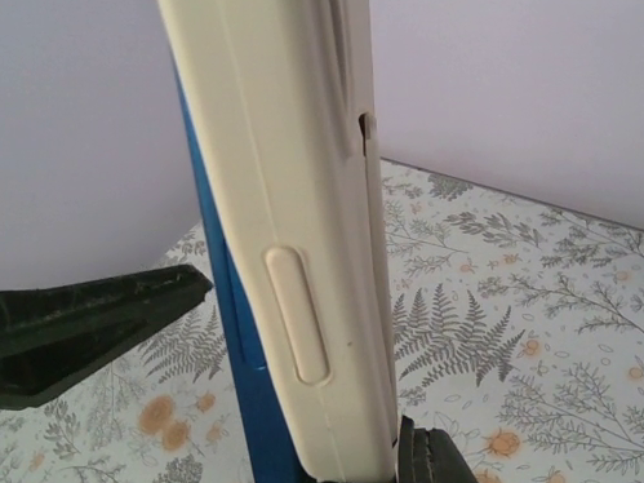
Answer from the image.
i need the depth for the point at 92,149
A rough figure will do. Spell it out. twenty-eight inches
Under 4 inches from the camera, the point at 329,376? yes
Of the two, the point at 404,72 and the point at 47,284, which one is farther back? the point at 47,284
